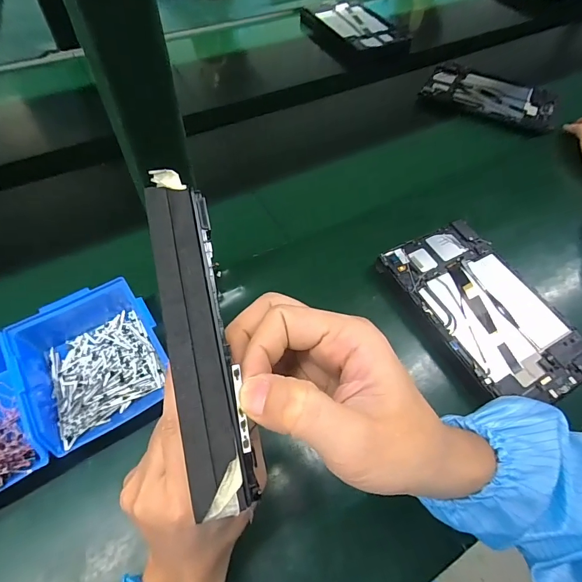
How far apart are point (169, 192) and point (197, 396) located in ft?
0.319

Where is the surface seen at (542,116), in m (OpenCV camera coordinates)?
(0.471, -0.327, 0.695)

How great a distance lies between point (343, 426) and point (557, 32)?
2.184 metres

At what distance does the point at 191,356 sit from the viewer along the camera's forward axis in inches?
6.36

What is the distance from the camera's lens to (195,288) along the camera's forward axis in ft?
0.563

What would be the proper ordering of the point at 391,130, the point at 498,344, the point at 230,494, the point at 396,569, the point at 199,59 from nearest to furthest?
the point at 230,494, the point at 396,569, the point at 498,344, the point at 391,130, the point at 199,59

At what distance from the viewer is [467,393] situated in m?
0.418

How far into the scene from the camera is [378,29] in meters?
0.853

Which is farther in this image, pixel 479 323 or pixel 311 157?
pixel 311 157

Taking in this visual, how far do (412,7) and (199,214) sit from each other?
63.36 inches

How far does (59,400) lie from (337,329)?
0.332m

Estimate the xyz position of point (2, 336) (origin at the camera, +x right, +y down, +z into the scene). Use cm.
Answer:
(-27.6, 4.3, 35.4)

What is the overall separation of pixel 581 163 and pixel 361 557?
0.688 meters

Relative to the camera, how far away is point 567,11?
1.036 meters

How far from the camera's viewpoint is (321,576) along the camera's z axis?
0.331 metres

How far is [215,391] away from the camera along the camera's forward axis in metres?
0.160

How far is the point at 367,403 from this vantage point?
0.170 metres

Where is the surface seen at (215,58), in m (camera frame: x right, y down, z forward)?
(-0.223, -0.686, 1.098)

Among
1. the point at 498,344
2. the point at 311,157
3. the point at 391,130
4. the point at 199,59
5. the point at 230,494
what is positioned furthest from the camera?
the point at 199,59

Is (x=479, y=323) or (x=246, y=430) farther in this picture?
(x=479, y=323)

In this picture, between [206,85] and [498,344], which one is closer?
[498,344]

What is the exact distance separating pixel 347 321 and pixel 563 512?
0.202 m

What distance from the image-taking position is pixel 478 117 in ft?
2.314
